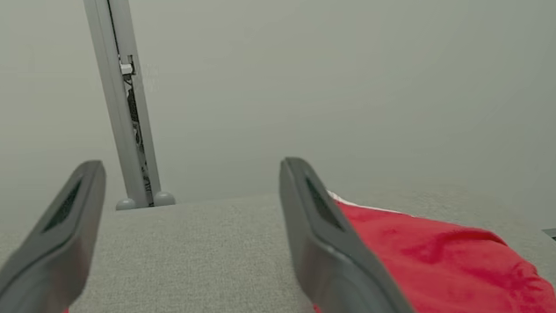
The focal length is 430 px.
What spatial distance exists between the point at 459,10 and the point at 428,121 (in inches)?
7.40

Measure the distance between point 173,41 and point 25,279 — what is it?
0.676 metres

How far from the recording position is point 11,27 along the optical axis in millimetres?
622

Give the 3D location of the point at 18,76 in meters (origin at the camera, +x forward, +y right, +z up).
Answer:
(0.650, -0.434, 0.134)

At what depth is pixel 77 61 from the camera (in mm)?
666

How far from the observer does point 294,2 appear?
70.4cm

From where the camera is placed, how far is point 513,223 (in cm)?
46.3

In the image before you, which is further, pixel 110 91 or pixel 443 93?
pixel 443 93

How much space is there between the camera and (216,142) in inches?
30.46

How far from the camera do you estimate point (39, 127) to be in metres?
0.690

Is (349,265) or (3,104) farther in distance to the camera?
(3,104)

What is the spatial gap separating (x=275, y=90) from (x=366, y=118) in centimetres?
16.8

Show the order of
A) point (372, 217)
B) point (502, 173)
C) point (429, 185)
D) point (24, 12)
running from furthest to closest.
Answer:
point (502, 173)
point (24, 12)
point (429, 185)
point (372, 217)

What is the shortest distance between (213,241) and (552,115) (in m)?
0.704

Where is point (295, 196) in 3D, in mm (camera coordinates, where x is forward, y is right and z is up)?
(96, 3, -9)

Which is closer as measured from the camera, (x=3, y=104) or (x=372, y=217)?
(x=372, y=217)

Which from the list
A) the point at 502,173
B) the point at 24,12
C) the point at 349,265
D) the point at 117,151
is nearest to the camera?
the point at 349,265

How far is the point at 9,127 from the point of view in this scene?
67.7 centimetres

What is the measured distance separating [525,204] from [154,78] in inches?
28.60

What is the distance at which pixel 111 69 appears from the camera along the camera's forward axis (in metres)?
0.687

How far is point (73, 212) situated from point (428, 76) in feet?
2.542

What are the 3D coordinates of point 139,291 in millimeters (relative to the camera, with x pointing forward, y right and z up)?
(336, -111, -109)

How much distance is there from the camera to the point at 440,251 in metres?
0.342
